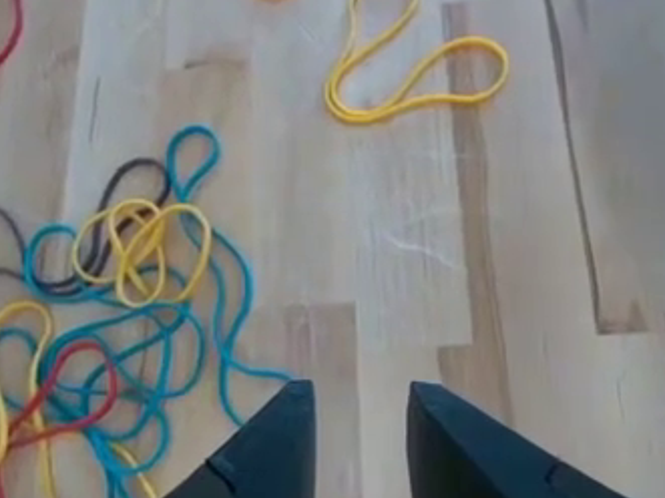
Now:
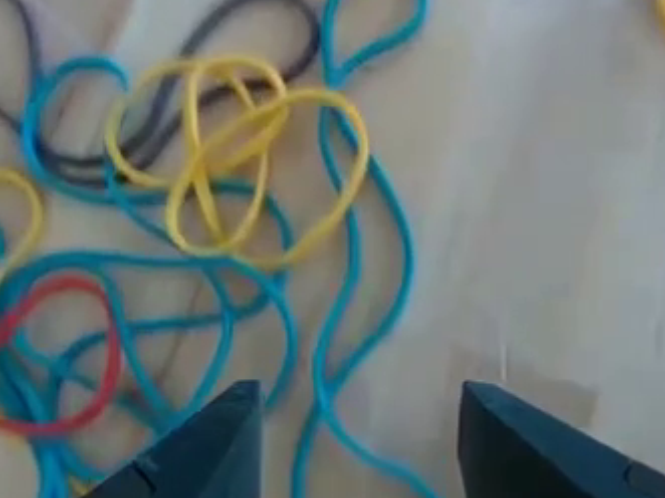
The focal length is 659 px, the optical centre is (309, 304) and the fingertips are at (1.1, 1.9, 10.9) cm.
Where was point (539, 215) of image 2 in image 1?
[303, 227]
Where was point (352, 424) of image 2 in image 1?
[241, 360]
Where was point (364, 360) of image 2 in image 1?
[239, 329]
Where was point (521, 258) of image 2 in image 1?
[300, 251]
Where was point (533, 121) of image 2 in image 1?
[287, 183]
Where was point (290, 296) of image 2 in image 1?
[193, 311]
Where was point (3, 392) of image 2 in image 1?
[57, 414]
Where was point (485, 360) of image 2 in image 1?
[298, 307]
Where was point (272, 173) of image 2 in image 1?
[165, 254]
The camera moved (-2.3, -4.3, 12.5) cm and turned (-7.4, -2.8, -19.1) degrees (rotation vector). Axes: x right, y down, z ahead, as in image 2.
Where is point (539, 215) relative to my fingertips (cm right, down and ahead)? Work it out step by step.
Same point in image 1: (303, 227)
Lens distortion: small
Corrected for the turn = (303, 227) rotated by (7.4, 2.8, 19.1) degrees = (375, 148)
Disparity in x = 375 - 539 = -164 px
Pixels from centre = 375 - 309 = 66 px
Depth = (focal length × move right - pixels from centre × move ahead) / disparity = (659 × (-2.3) - 66 × 12.5) / (-164) = (-1515.7 - 825) / (-164) = -2340.7 / (-164) = 14.3 cm
Right of the camera = (x - centre x) × depth / focal length = (539 - 309) × 14.3 / 659 = 5.0 cm
Down from the camera = (y - centre y) × depth / focal length = (215 - 304) × 14.3 / 659 = -1.9 cm
From the fingertips = (right, down, depth) - fingertips = (5.0, -1.9, 14.3) - (1.1, 1.9, 10.9) = (3.9, -3.8, 3.4) cm
Between the fingers? no
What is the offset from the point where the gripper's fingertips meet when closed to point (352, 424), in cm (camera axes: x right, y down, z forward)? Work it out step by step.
Same point in image 1: (241, 360)
Lens distortion: small
Corrected for the turn = (241, 360) rotated by (7.4, 2.8, 19.1) degrees = (272, 256)
Disparity in y = 256 - 424 = -168 px
Pixels from centre = 256 - 304 = -48 px
Depth = (focal length × move down - pixels from centre × move ahead) / disparity = (659 × (-4.3) - (-48) × 12.5) / (-168) = (-2833.7 - (-600)) / (-168) = -2233.7 / (-168) = 13.3 cm
Right of the camera = (x - centre x) × depth / focal length = (352 - 309) × 13.3 / 659 = 0.9 cm
Down from the camera = (y - centre y) × depth / focal length = (424 - 304) × 13.3 / 659 = 2.4 cm
From the fingertips = (right, down, depth) - fingertips = (0.9, 2.4, 13.3) - (1.1, 1.9, 10.9) = (-0.2, 0.5, 2.4) cm
Between the fingers? no
